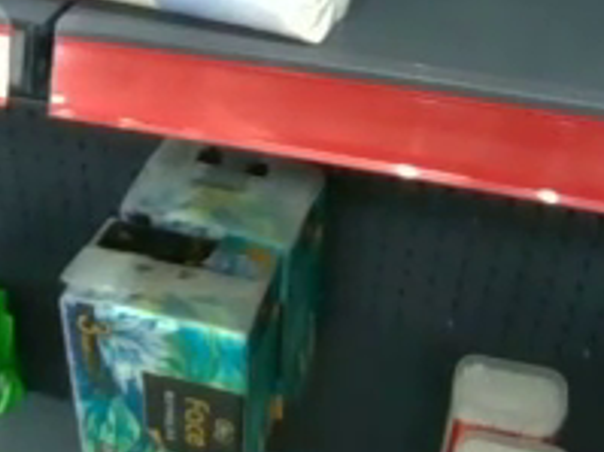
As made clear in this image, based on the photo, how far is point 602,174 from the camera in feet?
1.53

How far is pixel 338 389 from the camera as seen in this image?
0.83 m

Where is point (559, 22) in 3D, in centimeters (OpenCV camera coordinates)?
(12.6, -9.9, 53.0)

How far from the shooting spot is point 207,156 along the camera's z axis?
759 millimetres

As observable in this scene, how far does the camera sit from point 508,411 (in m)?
0.74

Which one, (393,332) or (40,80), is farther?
(393,332)

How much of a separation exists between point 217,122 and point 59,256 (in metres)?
0.40

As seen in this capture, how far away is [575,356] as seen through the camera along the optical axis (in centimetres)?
80.1

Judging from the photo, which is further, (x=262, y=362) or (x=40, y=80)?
(x=262, y=362)

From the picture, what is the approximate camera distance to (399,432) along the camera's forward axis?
80.1 cm

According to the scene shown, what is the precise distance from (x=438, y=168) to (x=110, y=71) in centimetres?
16.4

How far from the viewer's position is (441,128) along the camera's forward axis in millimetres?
473

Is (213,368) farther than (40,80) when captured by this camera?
Yes

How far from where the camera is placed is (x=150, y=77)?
1.610ft

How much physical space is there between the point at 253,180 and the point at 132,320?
6.33 inches

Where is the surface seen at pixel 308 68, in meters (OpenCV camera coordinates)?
(0.001, -0.072, 0.478)

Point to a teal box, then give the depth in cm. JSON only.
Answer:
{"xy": [192, 323], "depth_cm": 62.7}

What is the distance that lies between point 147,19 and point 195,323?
0.20 meters
